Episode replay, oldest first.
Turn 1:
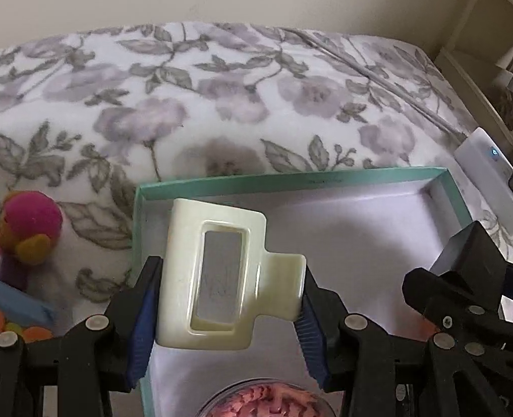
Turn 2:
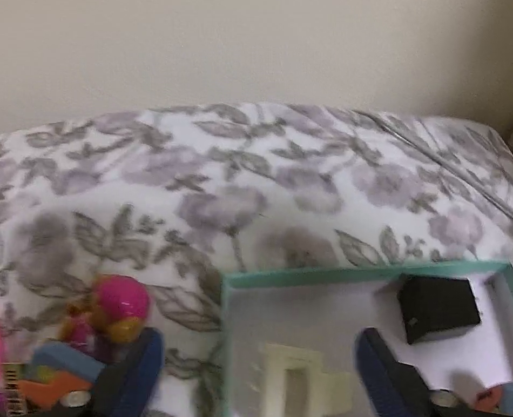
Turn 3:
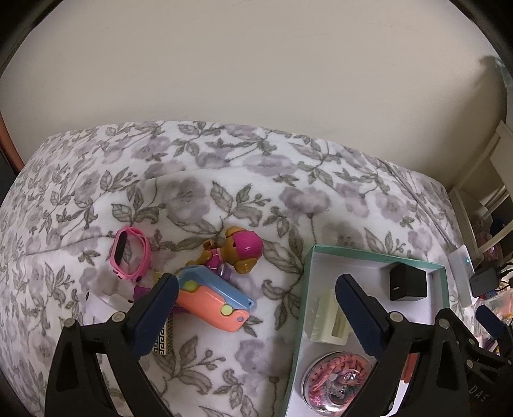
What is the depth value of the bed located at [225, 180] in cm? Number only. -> 26.1
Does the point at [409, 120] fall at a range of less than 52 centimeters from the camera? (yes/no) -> yes
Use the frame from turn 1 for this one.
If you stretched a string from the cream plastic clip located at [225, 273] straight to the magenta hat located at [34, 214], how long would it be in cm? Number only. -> 11.2
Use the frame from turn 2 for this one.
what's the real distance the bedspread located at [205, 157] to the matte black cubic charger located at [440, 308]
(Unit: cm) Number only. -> 23.5
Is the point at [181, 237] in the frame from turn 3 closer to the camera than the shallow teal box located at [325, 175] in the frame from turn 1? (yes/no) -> no
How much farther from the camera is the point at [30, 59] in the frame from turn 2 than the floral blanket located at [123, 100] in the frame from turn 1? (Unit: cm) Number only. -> 8.0
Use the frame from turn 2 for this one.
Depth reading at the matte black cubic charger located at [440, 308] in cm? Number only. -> 18.6
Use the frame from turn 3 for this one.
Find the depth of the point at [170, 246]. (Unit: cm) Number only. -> 21.0
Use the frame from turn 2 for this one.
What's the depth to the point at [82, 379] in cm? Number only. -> 14.2
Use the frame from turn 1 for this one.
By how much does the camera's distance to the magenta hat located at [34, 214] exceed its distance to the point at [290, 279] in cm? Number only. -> 3.2
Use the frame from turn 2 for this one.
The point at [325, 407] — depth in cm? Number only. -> 15.2
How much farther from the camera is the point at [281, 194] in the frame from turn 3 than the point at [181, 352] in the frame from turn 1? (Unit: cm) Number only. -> 11.0
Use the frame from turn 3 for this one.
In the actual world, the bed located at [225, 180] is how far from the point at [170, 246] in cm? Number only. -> 11.3
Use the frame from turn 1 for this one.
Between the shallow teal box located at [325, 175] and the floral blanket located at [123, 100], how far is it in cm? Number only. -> 16.7
